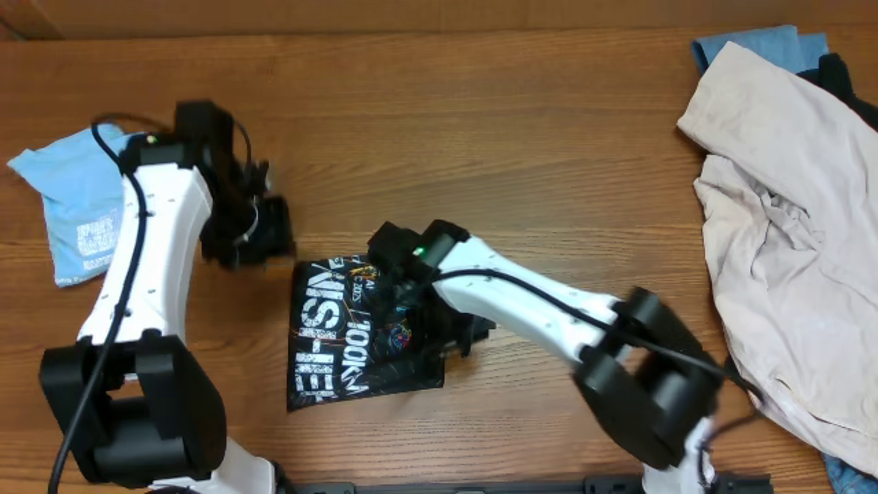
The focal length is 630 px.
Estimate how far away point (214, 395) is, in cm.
48.9
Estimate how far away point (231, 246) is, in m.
0.706
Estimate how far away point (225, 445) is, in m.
0.502
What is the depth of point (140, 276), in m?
0.467
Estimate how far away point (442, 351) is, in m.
0.773
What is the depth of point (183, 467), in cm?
45.7
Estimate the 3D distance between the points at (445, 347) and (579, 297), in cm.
29.0
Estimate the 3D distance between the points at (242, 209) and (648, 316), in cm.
42.9
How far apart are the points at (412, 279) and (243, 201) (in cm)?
21.0
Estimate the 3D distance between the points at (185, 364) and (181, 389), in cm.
1.9
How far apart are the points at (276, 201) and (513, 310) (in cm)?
33.9
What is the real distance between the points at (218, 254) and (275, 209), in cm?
8.2
